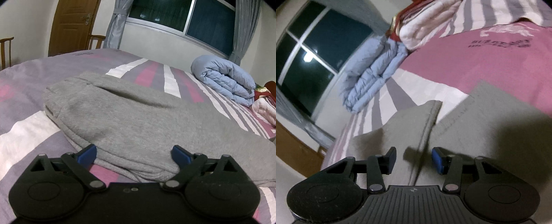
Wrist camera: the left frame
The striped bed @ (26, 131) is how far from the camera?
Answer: 4.7 in
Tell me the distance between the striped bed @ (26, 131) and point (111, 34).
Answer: 63.1 in
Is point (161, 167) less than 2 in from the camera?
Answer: No
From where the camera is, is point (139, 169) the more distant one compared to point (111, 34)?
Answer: No
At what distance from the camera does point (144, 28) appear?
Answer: 54.0 in
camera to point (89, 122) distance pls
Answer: 5.9 in
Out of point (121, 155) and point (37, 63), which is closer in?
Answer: Point (121, 155)
